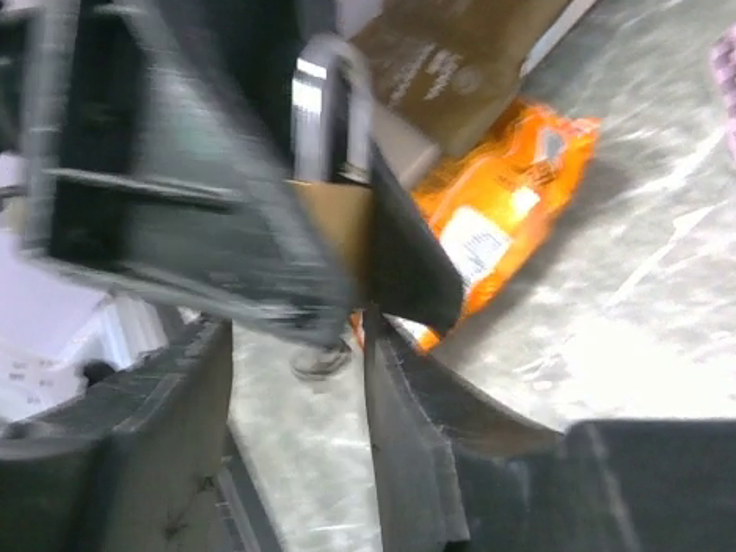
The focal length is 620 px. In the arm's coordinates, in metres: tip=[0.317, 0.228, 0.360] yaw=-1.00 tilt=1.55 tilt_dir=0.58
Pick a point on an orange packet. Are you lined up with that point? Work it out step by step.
Orange packet: pixel (506, 196)
Going straight down, the gripper lands at: (297, 316)
Gap right in the image ≈ -0.024 m (measured parallel to the ground, though from here the point appears right of the landing spot)
Gap up in the image ≈ 0.264 m
Image right, in the arm's axes = (cos(yaw), sin(yaw)) = (cos(-1.00), sin(-1.00)) = (0.540, -0.841)
Image up, in the arm's axes = (-sin(yaw), cos(yaw)) = (0.841, 0.540)
Move = gap right × image right + gap up × image up = -0.024 × (0.540, -0.841) + 0.264 × (0.841, 0.540) = (0.209, 0.163) m
Goal = tip + move = (0.317, 0.228) + (0.209, 0.163) = (0.526, 0.391) m
Distance to move = √(0.209² + 0.163²) = 0.265 m
Lined up (within 0.02 m)? 0.265 ≥ 0.02, so no
